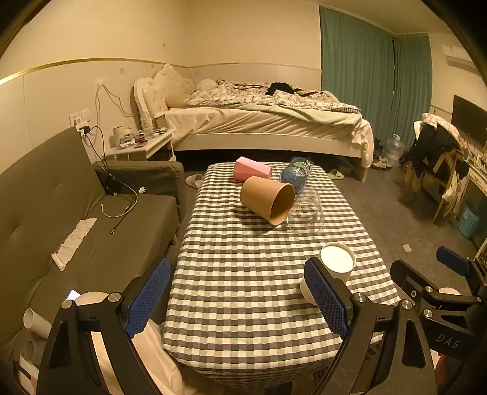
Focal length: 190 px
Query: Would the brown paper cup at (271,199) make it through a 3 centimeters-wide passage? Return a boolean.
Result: false
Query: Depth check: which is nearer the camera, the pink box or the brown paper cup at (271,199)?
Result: The brown paper cup is in front.
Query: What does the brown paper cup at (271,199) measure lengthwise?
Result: Approximately 11.6 centimeters.
